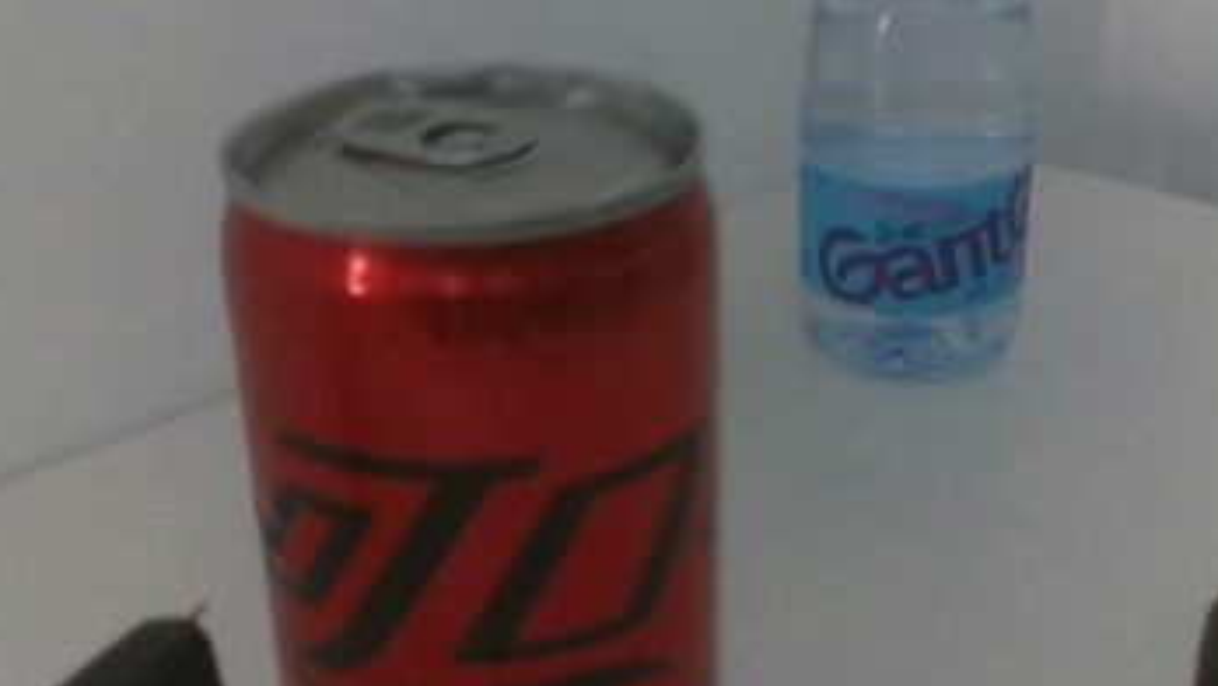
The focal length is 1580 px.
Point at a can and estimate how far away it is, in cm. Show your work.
Position in the image: (477, 530)
Opposite edges: (257, 507), (712, 507)
Size in pixels = 712 - 257 = 455 px
Actual size: about 5.6 cm
Distance from the camera = focal length * actual size / size in pixels = 1580 * 5.6 / 455 = 19.4 cm
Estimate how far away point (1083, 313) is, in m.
0.487
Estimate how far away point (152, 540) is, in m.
0.404
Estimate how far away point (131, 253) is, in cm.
42.8
